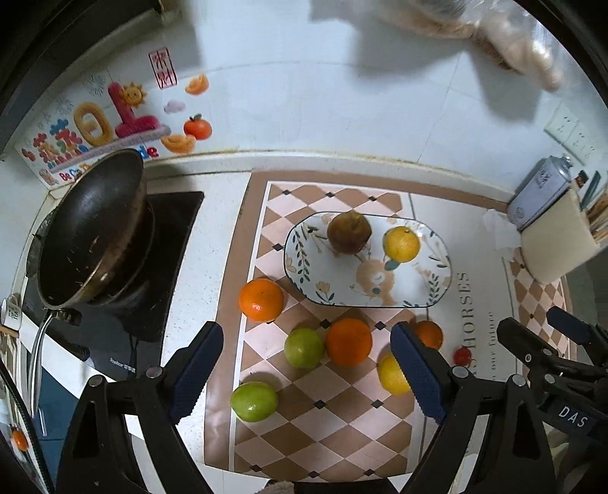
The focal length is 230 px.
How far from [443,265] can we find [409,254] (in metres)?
0.080

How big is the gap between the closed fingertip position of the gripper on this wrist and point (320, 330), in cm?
20.9

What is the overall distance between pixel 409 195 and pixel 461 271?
18.7 cm

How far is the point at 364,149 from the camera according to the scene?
16.10 inches

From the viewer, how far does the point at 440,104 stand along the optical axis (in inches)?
11.13

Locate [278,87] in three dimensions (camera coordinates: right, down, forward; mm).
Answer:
(-43, -273, 298)

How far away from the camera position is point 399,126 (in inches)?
13.67

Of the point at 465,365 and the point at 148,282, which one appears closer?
the point at 465,365

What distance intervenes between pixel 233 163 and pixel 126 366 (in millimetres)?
447

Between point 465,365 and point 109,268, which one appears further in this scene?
point 465,365

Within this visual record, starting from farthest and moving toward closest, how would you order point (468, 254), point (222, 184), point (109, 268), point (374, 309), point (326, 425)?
point (222, 184)
point (468, 254)
point (374, 309)
point (326, 425)
point (109, 268)

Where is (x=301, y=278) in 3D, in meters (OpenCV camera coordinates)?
(-0.006, 0.030, 0.344)

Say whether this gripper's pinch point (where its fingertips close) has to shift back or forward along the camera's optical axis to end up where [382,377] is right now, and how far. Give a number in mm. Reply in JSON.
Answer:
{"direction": "forward", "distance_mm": 135}

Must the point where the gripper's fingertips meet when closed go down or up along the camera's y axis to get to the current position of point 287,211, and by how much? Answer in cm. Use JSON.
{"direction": "up", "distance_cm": 11.8}

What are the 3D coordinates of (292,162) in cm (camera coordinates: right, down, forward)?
(-2.6, -19.1, 44.0)

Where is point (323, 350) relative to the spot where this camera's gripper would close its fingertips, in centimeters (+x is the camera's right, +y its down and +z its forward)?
(2.3, 8.2, 14.9)

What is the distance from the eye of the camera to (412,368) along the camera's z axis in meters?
0.083

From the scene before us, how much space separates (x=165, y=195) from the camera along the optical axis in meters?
0.437

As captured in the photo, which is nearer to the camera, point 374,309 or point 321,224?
point 374,309

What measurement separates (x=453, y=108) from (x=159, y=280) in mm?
598

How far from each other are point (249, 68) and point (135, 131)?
0.958ft

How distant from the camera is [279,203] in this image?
0.423 m

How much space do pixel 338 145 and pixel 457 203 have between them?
0.965ft

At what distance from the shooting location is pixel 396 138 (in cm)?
37.2

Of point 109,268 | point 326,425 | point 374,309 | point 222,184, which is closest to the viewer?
point 109,268

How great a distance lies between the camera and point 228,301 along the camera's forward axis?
34.4 cm

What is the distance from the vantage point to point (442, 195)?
0.440 meters
